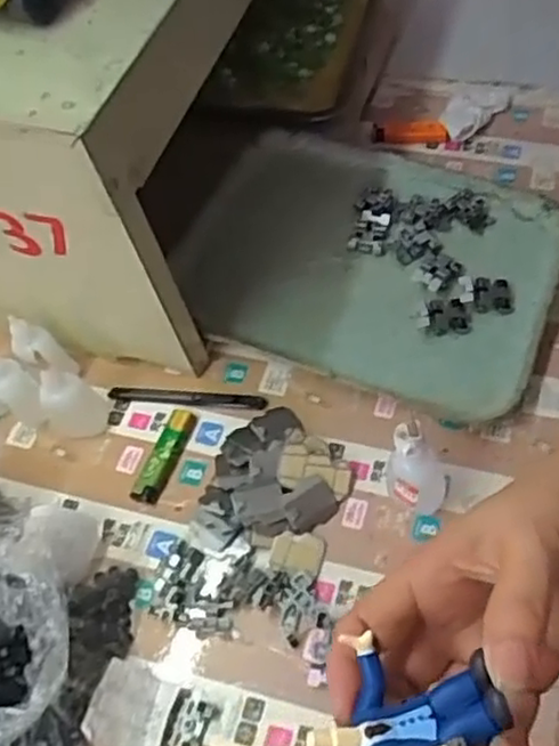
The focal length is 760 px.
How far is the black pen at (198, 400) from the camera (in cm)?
64.2
